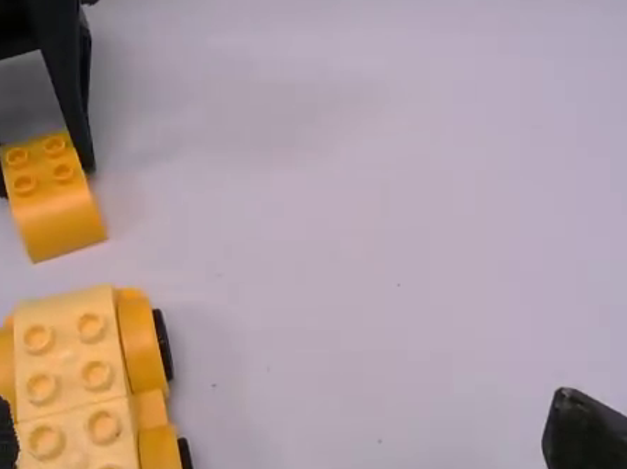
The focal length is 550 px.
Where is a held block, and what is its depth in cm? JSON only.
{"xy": [51, 198], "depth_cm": 22.8}
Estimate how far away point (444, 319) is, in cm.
23.2
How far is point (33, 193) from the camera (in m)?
0.23
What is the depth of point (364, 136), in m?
0.29
